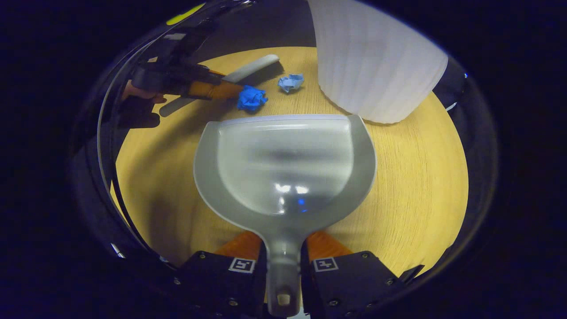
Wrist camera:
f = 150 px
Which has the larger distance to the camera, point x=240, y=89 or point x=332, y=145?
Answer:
point x=240, y=89
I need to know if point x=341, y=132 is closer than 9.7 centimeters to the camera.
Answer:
no
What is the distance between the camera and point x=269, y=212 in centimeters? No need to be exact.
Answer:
14
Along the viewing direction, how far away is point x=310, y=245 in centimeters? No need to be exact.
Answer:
9
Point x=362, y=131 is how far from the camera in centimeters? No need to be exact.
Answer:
15
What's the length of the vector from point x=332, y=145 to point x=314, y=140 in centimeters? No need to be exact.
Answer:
2
